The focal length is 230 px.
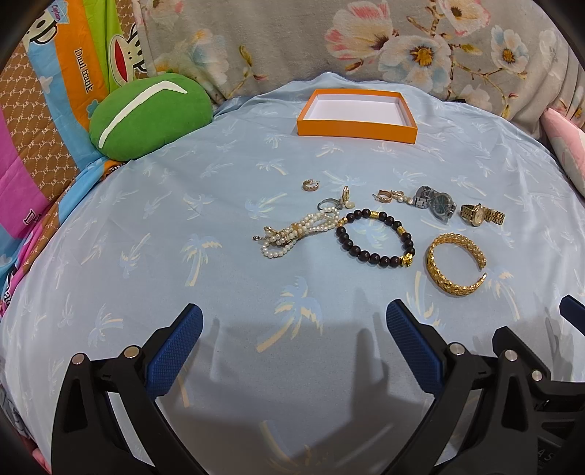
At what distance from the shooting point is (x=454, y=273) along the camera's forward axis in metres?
0.14

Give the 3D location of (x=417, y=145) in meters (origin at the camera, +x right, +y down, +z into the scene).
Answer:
(0.210, -0.154, 0.313)

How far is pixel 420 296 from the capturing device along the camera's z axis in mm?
135

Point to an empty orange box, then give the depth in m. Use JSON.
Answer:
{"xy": [357, 129], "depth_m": 0.330}

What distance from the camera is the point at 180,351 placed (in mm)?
83

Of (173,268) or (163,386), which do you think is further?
(173,268)

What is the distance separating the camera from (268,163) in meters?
0.30

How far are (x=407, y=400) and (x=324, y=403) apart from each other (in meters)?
0.05

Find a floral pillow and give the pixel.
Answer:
(366, 40)

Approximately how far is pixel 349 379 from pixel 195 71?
2.498 ft

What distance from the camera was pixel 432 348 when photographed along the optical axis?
0.07 meters

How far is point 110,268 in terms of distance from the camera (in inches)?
7.24

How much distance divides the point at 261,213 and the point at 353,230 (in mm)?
89

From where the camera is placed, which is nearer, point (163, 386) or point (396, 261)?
point (163, 386)

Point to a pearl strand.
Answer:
[296,232]

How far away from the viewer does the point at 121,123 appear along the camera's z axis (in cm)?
37.8

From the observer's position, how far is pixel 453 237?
162 mm

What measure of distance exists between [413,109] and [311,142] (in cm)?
29.8

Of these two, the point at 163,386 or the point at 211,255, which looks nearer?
the point at 163,386

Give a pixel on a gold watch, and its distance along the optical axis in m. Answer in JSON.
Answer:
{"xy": [481, 214], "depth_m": 0.171}

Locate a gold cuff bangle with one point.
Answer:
[455,267]

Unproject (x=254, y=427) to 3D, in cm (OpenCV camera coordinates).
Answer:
(-2.1, 10.5, 8.9)

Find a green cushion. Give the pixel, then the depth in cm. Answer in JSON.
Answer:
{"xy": [150, 117], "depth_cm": 41.6}
